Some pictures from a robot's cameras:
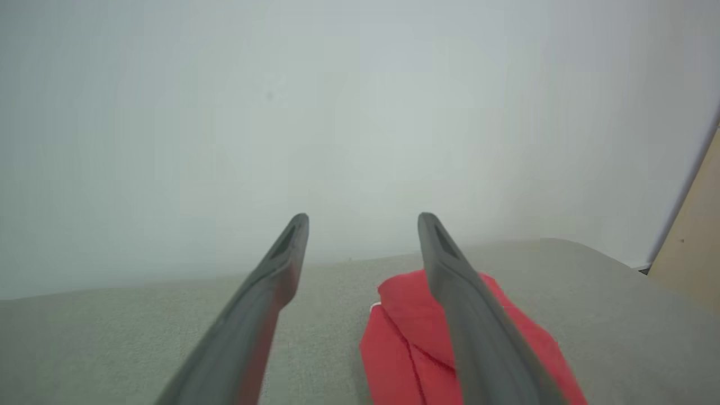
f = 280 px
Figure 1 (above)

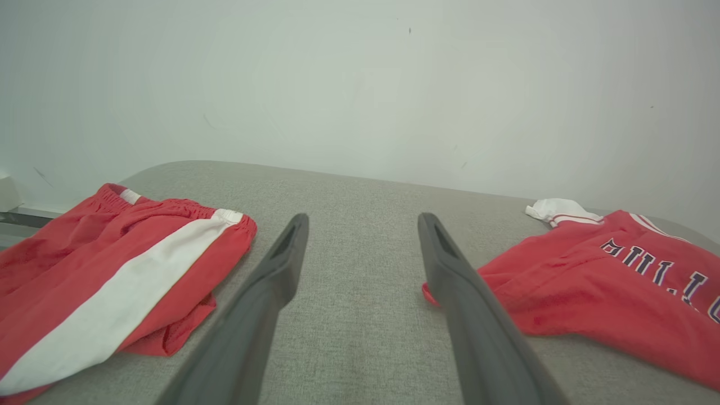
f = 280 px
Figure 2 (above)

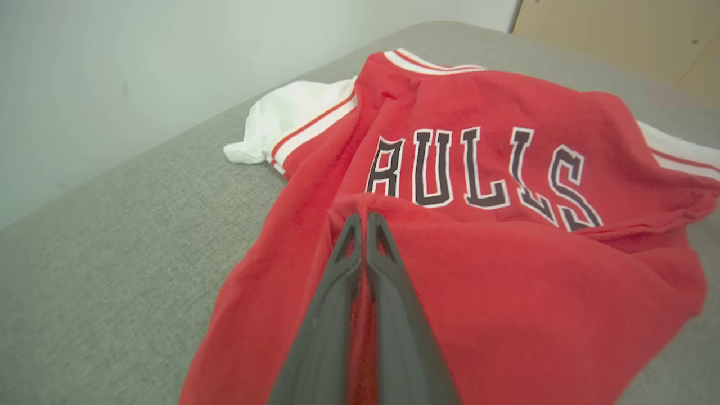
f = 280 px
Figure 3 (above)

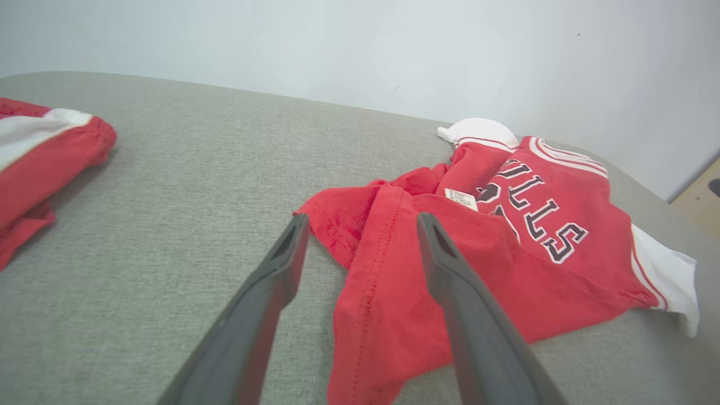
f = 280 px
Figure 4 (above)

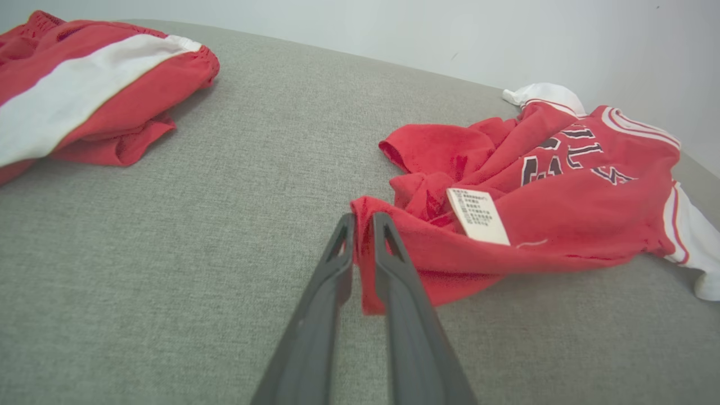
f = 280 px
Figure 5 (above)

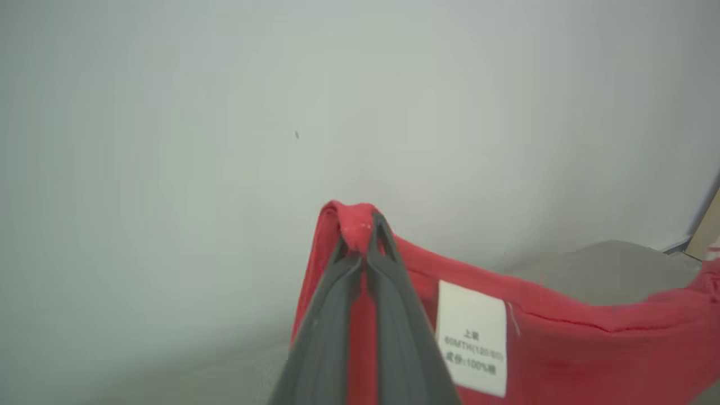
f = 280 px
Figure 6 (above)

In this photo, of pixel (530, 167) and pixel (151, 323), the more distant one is pixel (530, 167).
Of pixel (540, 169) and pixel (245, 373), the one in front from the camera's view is pixel (245, 373).
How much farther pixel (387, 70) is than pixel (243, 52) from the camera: 6.7 cm.
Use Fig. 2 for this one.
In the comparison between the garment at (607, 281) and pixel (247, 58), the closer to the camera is the garment at (607, 281).
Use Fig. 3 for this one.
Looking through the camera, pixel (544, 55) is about 35.4 cm away.
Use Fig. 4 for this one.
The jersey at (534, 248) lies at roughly 23.3 cm from the camera.
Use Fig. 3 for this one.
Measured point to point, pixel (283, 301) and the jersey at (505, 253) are 10.2 cm apart.
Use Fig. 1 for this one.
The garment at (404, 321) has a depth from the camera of 22.2 cm.
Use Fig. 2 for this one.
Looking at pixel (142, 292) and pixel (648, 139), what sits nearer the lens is pixel (142, 292).
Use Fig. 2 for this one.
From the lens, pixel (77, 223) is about 24.9 cm away.
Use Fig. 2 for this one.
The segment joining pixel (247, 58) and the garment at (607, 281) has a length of 66.0 cm.
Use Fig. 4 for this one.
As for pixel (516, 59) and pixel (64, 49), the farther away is pixel (516, 59).
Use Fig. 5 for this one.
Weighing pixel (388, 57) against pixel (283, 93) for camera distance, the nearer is pixel (283, 93).
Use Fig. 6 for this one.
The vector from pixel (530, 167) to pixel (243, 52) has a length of 58.0 cm.
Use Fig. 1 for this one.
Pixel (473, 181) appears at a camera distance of 64.6 cm.
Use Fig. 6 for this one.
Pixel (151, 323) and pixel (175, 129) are 32.1 cm apart.
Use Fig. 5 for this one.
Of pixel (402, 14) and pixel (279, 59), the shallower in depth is pixel (279, 59).
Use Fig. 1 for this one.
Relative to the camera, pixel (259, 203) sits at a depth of 52.1 cm.
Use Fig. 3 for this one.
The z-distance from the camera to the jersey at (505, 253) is 11.6 cm.
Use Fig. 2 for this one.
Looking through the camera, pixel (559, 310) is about 22.8 cm away.
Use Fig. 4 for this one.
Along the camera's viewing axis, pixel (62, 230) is 16.0 cm out.
